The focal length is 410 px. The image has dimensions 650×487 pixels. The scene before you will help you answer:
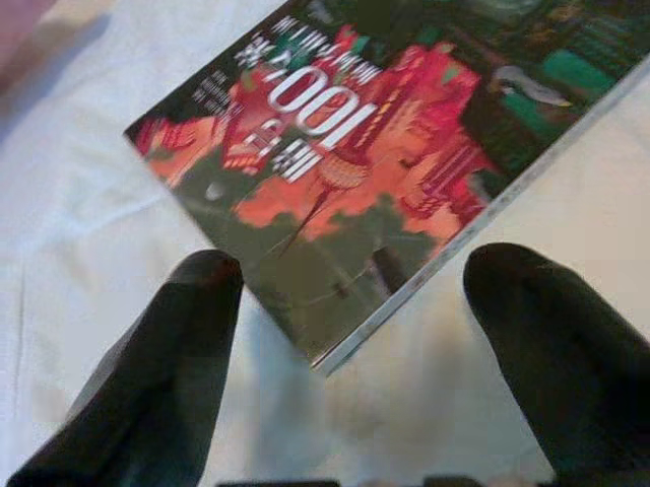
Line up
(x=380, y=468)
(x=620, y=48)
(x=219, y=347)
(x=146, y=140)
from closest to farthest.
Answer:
(x=219, y=347), (x=380, y=468), (x=620, y=48), (x=146, y=140)

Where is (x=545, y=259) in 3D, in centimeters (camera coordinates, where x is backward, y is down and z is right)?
(-8.5, 0.4, 4.6)

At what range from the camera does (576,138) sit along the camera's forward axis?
134 millimetres

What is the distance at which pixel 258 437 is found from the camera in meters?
0.120

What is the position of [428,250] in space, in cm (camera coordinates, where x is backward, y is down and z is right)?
(-12.2, 0.3, 3.0)

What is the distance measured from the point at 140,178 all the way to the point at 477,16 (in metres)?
0.154

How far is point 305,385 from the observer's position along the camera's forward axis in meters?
0.124

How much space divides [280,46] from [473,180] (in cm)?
11.0

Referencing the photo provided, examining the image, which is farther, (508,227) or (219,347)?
(508,227)

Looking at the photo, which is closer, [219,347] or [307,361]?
[219,347]

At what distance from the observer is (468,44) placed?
0.519 ft

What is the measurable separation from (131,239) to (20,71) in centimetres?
16.9

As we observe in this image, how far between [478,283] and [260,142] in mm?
97

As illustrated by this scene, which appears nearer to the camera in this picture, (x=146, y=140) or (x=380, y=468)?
(x=380, y=468)

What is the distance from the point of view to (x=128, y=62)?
22.9 cm

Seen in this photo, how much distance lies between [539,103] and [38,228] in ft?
0.671

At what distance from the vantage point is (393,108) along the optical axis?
15.1cm

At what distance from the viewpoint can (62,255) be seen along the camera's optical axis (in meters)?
0.167

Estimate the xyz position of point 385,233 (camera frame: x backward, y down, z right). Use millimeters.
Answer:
(-128, -2, 19)

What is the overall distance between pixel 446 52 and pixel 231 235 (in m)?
0.108

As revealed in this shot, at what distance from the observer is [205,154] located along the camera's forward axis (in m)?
0.163

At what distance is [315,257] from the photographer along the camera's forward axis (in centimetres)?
13.0

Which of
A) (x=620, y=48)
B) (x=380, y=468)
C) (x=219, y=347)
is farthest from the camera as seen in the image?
(x=620, y=48)
